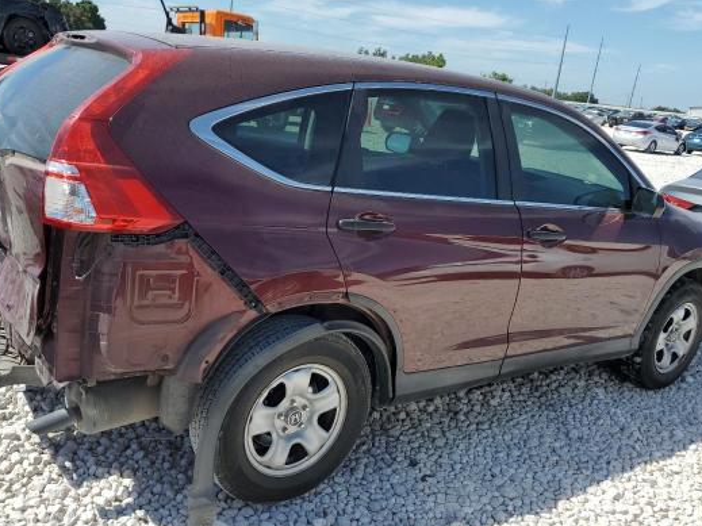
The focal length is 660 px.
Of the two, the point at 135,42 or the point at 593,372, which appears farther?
the point at 593,372

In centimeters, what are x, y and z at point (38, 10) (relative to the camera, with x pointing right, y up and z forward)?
(-698, 565, 1456)

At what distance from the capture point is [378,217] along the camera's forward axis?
8.97 ft

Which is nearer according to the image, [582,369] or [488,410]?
[488,410]

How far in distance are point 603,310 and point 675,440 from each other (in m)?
0.87

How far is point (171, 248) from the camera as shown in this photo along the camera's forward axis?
224 cm

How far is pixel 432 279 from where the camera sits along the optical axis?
2929mm

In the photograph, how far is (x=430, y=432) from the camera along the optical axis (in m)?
3.58

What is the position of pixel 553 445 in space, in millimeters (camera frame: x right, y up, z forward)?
(1112, -1002, 3617)

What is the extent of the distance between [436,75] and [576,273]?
1311 millimetres

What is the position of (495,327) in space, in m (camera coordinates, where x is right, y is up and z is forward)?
(0.73, -0.33, 3.32)

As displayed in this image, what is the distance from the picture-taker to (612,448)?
145 inches

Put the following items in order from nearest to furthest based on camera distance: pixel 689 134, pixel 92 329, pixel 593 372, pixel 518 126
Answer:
pixel 92 329 → pixel 518 126 → pixel 593 372 → pixel 689 134

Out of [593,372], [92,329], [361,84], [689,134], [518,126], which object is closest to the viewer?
[92,329]

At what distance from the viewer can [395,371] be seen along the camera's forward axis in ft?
9.96

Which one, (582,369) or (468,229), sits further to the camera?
(582,369)

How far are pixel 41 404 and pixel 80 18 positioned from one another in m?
59.3

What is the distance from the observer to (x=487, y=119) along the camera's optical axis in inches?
128

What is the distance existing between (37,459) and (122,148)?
5.24ft

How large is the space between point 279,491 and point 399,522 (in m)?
0.54

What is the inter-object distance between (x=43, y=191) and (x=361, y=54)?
162 centimetres

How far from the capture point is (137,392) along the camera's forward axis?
246 centimetres

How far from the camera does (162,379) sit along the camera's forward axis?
2.48 m
